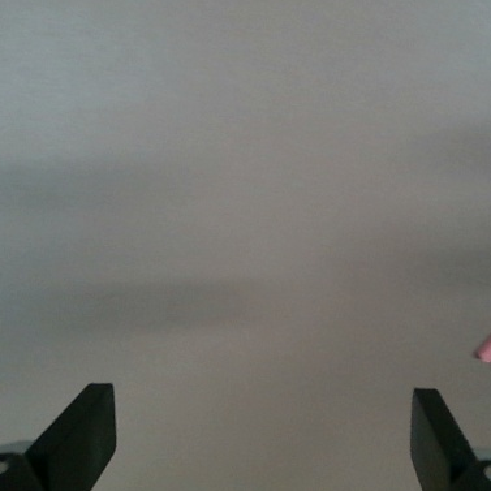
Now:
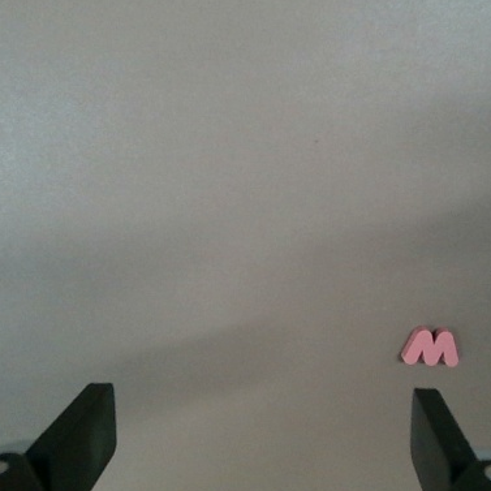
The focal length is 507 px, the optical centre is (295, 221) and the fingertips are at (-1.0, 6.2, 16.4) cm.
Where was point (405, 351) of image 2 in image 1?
[482, 350]
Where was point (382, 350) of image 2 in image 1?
[456, 346]
